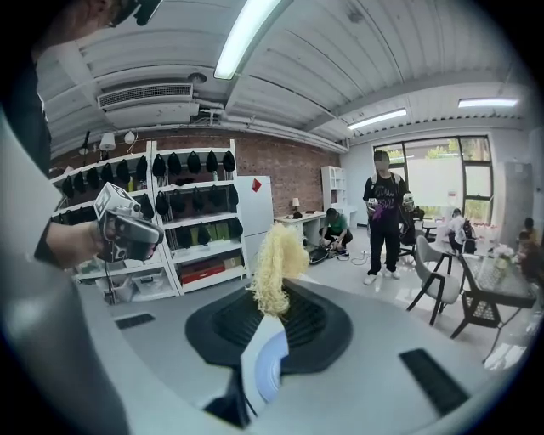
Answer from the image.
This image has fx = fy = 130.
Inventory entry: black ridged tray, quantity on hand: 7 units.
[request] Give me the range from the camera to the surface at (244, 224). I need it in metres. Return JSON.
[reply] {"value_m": 1.75}
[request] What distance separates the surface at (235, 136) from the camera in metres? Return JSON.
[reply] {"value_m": 2.07}
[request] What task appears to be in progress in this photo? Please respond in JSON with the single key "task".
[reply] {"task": "handling a pale yellow, curly, fluffy item over a black ridged tray"}
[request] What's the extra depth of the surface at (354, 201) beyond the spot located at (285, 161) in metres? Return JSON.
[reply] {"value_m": 0.98}
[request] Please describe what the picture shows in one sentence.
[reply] The picture shows a fisheye view of a bright workroom in which a pale yellow, fluffy item is positioned over a black ridged tray on a grey table, with shelves of dark items, chairs and several people in the background.
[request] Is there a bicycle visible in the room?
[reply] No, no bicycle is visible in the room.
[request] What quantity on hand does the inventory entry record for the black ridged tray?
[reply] The inventory entry records a quantity of 7 units.
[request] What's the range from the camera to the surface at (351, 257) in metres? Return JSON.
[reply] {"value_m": 2.07}
